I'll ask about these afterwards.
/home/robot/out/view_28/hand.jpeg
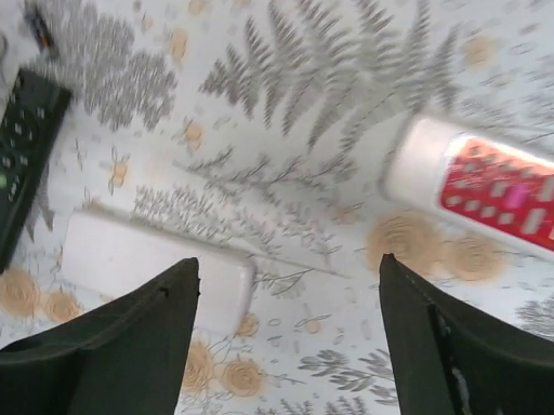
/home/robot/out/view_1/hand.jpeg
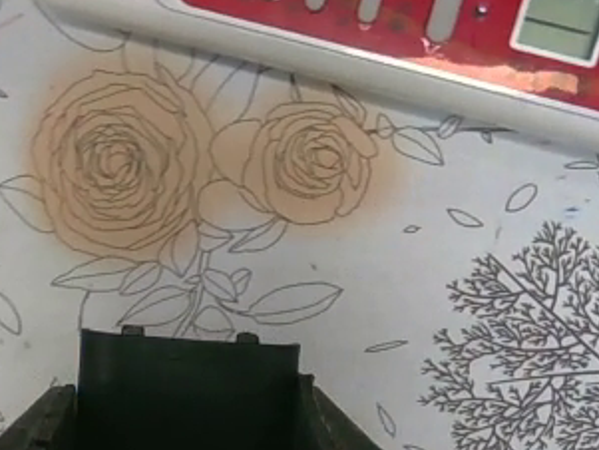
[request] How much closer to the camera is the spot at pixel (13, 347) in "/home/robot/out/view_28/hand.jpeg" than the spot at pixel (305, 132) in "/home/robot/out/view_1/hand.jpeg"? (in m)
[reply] 0.094 meters
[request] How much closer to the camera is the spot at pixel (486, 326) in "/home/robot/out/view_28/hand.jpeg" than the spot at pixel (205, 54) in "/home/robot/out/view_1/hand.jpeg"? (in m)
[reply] 0.083 meters
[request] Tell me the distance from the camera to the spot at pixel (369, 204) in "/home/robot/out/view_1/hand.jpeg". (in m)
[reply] approx. 0.172 meters
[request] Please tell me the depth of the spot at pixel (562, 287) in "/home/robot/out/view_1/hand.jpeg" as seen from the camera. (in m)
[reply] approx. 0.174 meters
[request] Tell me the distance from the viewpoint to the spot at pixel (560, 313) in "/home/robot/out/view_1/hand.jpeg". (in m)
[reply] approx. 0.175 meters
